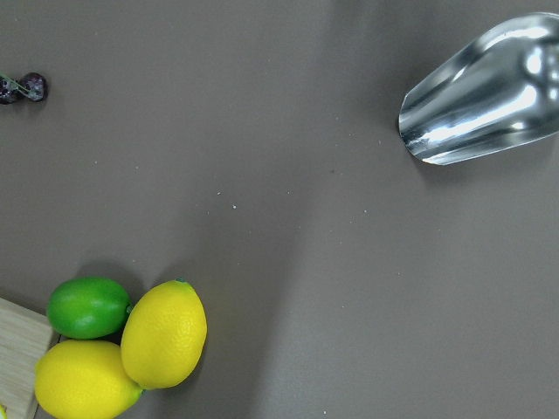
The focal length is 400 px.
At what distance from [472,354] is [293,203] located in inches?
7.95

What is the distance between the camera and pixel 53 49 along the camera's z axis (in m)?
0.395

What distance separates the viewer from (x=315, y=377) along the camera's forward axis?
36.0 centimetres

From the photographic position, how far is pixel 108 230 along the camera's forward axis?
1.257 feet

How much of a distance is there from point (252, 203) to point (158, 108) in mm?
128

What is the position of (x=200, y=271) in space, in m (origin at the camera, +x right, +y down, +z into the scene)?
(-0.074, 0.058, 0.373)

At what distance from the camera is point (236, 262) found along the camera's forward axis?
0.370 metres

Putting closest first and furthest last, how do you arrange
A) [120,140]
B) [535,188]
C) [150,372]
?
[150,372] < [535,188] < [120,140]

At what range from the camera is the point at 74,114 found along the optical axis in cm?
39.0

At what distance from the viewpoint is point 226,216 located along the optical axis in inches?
14.65

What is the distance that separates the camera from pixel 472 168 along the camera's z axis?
352 millimetres

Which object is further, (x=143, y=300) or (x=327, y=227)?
(x=327, y=227)

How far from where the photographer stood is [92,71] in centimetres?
39.0

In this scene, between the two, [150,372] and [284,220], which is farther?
[284,220]

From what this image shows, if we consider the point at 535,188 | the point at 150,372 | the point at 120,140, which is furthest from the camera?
the point at 120,140

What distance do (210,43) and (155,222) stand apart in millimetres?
176

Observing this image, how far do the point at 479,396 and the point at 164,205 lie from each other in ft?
1.068

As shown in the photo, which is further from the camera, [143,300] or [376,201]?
[376,201]

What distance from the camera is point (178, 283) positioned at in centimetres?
34.4

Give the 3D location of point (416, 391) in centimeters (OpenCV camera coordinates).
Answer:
(11.8, 16.0, 35.1)

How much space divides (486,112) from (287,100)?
0.553 ft

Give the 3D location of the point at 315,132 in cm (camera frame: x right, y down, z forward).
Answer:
(3.2, -6.9, 36.6)

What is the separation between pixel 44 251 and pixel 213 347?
0.188m
